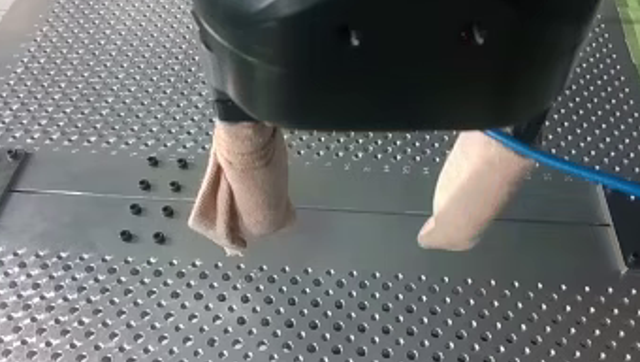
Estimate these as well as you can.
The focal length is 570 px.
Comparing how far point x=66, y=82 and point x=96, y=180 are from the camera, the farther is point x=66, y=82.
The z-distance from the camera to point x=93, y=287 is 50 centimeters.
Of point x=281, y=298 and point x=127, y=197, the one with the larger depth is point x=127, y=197.
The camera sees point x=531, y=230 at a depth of 53 centimeters.
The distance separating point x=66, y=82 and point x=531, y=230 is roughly 54 centimeters.
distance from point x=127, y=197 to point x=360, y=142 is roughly 24 centimeters
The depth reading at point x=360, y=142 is 61 centimeters.
